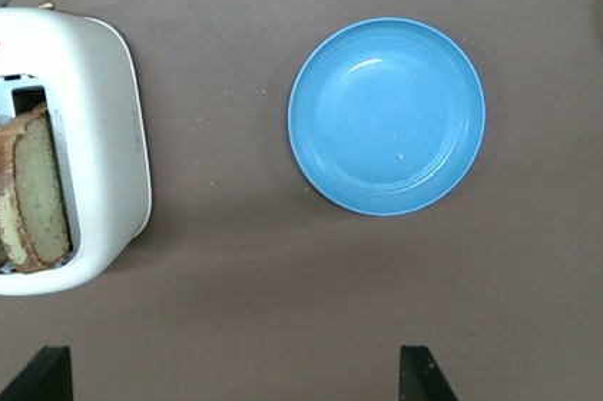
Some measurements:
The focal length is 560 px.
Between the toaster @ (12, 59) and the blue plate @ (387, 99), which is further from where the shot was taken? The blue plate, I'd say.
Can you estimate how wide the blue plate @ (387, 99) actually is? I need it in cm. roughly 19.8cm
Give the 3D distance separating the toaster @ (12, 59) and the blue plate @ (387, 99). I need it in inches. Close to 13.7in.
